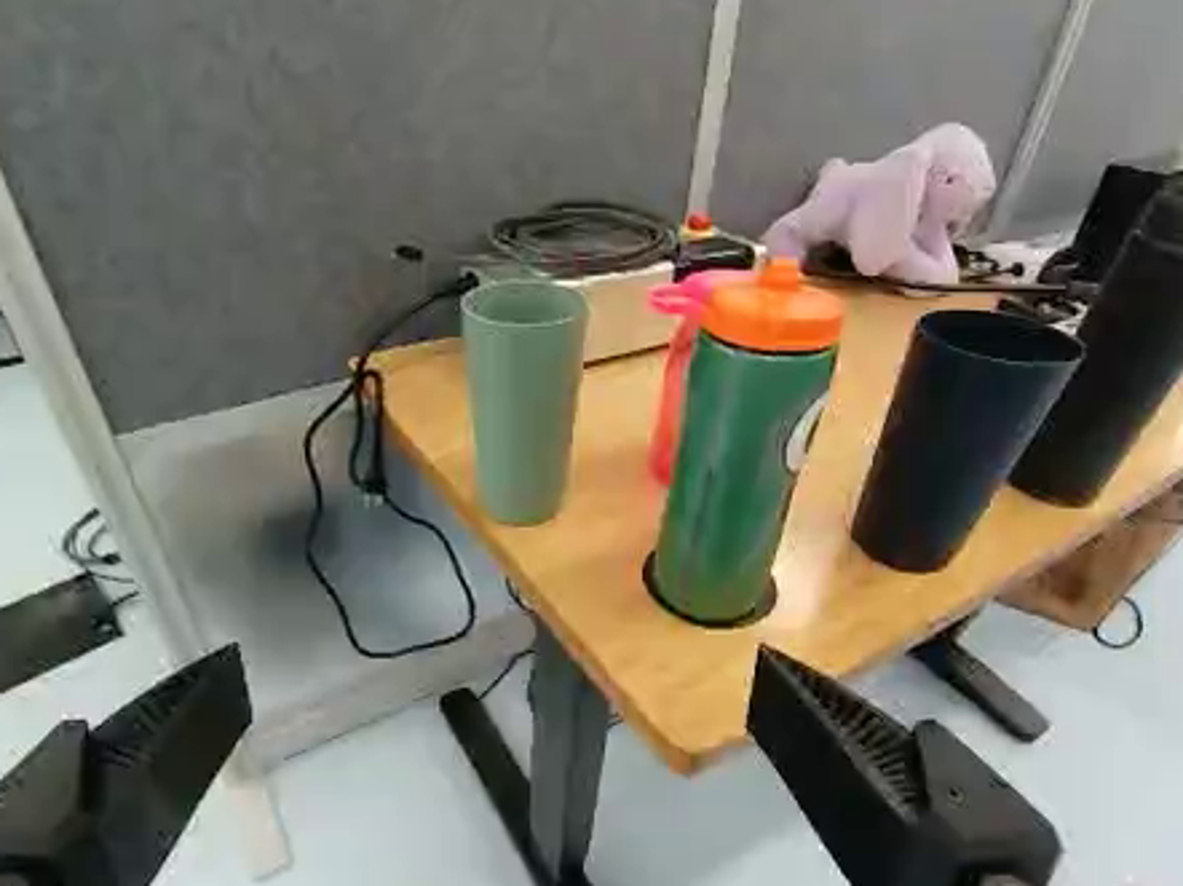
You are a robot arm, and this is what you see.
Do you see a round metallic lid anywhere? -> No.
